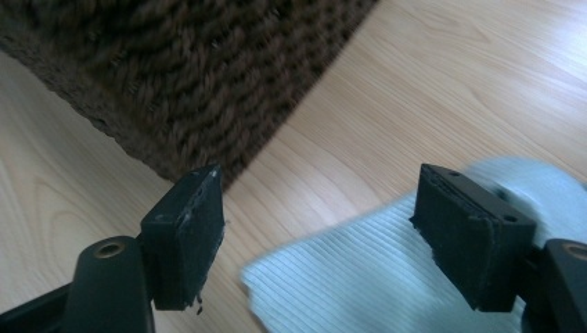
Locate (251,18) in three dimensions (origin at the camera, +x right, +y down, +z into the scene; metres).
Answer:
(-0.018, -0.065, 0.132)

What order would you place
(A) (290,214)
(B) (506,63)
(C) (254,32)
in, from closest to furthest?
(C) (254,32) < (A) (290,214) < (B) (506,63)

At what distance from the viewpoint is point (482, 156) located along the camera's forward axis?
0.568 feet

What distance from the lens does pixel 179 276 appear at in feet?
0.22

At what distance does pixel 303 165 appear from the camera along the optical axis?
0.18 m

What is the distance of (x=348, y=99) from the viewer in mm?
198

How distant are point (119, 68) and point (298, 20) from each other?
9.6cm

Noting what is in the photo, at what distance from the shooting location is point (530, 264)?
66 millimetres

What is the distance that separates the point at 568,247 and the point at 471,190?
0.075 ft

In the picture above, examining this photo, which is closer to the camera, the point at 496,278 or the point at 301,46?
the point at 496,278

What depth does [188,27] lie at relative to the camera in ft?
0.36

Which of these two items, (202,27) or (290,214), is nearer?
(202,27)

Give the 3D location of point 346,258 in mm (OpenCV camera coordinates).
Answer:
(27, 46, 150)

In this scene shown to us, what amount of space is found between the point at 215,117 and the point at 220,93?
0.01 metres

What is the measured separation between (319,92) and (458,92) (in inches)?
3.60

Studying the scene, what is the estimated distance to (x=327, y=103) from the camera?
7.78 inches

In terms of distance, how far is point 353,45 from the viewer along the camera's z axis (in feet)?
0.73
